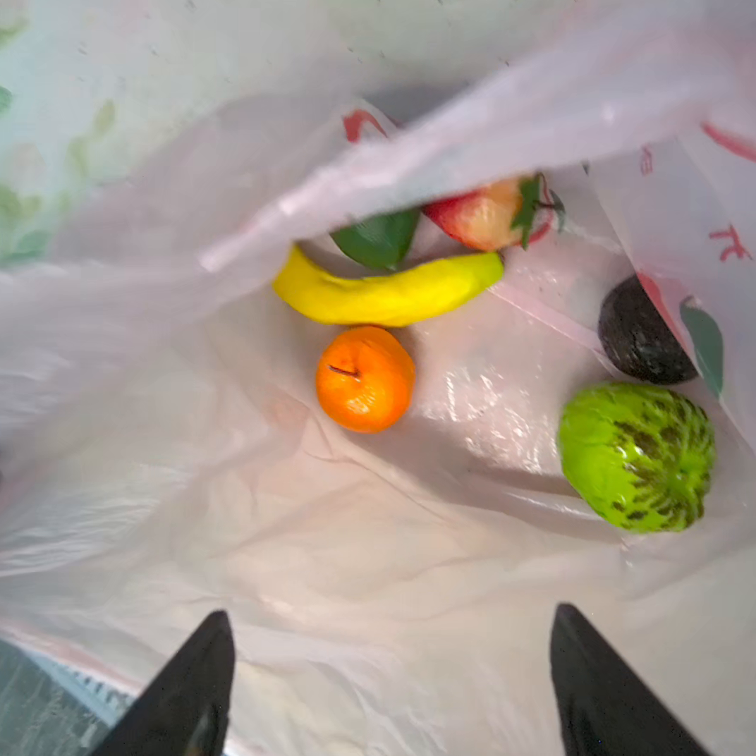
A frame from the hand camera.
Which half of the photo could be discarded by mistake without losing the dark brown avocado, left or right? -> Left.
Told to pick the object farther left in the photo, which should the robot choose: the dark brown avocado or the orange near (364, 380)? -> The orange.
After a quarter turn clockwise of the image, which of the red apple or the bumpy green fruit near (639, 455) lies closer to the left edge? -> The bumpy green fruit.
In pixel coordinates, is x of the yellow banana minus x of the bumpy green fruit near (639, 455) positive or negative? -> Negative.
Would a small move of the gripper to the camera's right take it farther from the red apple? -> No.
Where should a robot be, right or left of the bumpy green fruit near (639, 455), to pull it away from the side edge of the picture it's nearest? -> Left.
